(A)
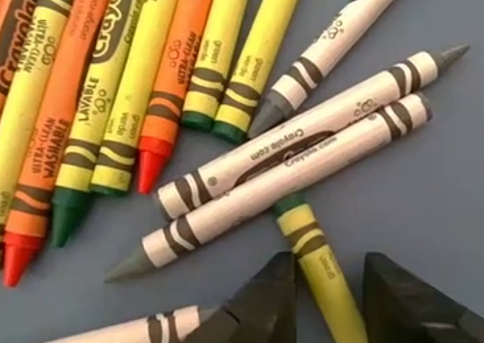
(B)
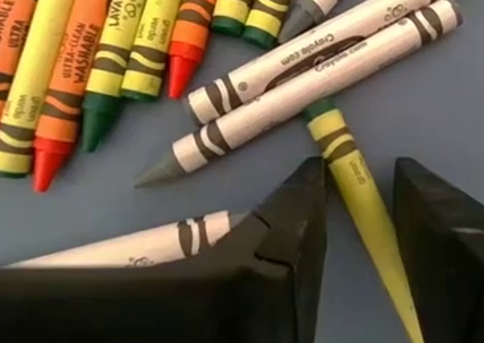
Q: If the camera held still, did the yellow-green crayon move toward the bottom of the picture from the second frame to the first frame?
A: yes
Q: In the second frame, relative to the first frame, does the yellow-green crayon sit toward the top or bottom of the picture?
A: top
